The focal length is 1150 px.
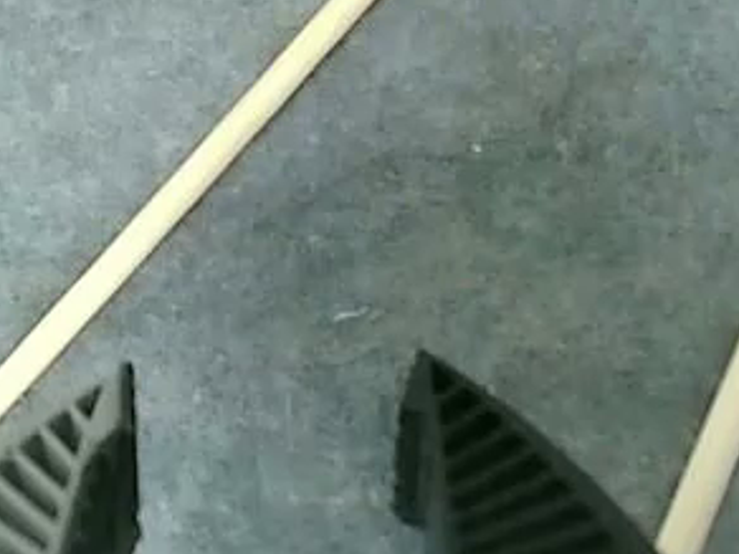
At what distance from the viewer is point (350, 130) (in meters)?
0.16

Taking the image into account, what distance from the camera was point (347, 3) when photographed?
0.509 feet

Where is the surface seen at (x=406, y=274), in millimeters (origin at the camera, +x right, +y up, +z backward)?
(5, 0, -160)

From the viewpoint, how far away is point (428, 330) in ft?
0.53

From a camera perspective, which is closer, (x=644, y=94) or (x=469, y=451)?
(x=469, y=451)

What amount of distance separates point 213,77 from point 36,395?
50 millimetres

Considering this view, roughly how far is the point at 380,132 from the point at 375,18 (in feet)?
0.05

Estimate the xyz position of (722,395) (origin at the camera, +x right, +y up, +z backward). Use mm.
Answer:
(47, -16, -167)

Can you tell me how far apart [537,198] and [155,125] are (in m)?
0.05

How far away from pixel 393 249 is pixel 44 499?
0.228ft

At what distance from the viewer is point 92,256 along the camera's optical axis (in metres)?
0.16

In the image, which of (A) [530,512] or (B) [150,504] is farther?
(B) [150,504]

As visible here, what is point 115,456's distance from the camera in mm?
116

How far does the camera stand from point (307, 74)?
15.6 centimetres

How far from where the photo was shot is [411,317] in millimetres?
161

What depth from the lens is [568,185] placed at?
0.16 m

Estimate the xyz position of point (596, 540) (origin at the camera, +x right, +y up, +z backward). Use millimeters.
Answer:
(19, -22, -102)

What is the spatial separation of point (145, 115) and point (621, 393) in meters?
0.08

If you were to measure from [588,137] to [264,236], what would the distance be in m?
0.05

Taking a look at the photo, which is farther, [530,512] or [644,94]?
[644,94]

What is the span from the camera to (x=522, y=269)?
16.2 centimetres
